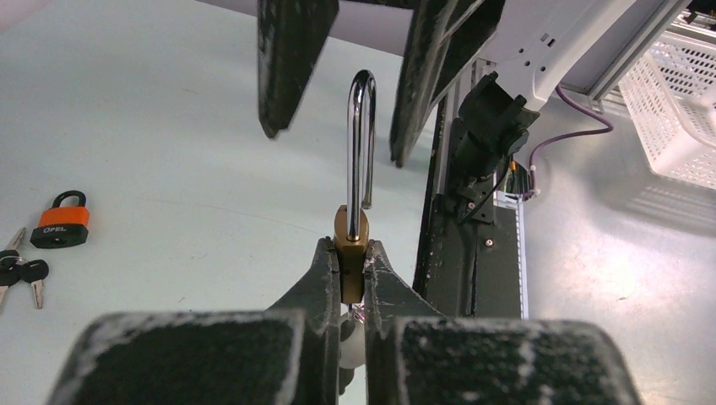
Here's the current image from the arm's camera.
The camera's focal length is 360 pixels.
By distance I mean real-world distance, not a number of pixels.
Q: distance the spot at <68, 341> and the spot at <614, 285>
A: about 634 millimetres
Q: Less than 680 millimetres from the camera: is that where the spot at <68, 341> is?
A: yes
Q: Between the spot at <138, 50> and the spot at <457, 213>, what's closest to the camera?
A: the spot at <457, 213>
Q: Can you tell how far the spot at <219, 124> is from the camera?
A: about 532 millimetres
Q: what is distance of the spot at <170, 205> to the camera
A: about 445 millimetres
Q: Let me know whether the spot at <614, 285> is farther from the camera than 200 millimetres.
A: yes
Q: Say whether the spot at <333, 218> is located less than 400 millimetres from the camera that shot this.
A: no
